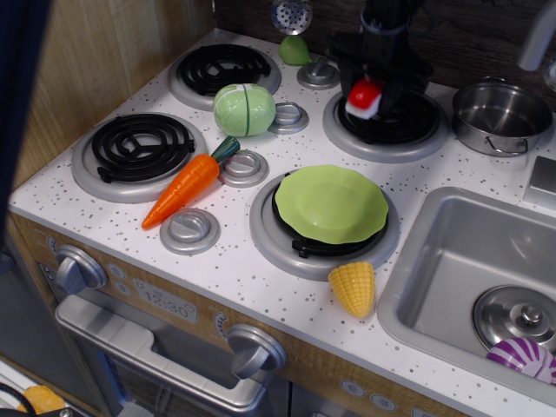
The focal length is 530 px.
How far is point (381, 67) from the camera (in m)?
0.490
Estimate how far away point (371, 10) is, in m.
0.430
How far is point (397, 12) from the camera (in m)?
0.413
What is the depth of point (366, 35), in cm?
45.1
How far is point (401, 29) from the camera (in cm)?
42.7
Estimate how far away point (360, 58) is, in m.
0.495
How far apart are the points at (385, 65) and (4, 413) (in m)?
0.385
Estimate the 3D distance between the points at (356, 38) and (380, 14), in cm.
5.8
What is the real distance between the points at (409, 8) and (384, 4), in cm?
2.0
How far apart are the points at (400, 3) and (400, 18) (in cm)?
2.0
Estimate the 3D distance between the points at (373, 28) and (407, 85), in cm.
7.7
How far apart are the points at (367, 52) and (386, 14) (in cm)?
4.8
